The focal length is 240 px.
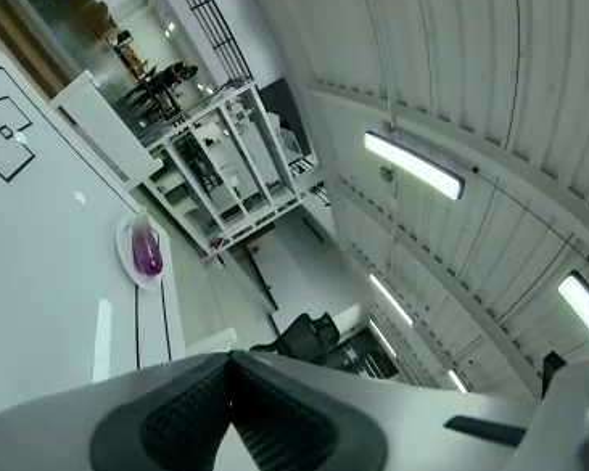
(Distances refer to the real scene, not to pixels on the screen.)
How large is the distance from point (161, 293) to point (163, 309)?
0.04 meters

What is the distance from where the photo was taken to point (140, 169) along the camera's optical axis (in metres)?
0.62

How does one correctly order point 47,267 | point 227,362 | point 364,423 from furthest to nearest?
point 47,267 → point 227,362 → point 364,423

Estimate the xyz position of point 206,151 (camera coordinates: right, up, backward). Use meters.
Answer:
(-0.976, 0.986, -2.597)

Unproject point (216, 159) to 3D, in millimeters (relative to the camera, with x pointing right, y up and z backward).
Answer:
(-932, 951, -2824)

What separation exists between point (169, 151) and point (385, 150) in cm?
223.1

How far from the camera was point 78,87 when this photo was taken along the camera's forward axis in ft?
1.26

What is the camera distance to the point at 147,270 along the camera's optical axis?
349 millimetres

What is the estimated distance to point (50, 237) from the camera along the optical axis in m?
0.20

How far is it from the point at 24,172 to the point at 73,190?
9.4 cm

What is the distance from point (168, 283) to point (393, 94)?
2.62 m

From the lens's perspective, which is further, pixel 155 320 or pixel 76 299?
pixel 155 320

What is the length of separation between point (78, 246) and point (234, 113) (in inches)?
108.69

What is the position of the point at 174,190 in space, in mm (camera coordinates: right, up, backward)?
(-1461, 576, -2730)

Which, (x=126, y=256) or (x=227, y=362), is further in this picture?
(x=126, y=256)

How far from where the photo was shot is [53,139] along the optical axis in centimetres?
27.1

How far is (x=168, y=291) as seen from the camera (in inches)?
17.24

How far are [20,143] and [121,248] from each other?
0.755ft

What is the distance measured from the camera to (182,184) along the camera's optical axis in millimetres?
2776

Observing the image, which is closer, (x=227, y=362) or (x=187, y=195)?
(x=227, y=362)

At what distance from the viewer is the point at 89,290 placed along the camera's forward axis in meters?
0.23

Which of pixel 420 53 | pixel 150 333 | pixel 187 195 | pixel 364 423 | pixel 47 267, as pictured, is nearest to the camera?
pixel 364 423

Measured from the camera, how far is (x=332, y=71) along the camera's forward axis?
281.2cm
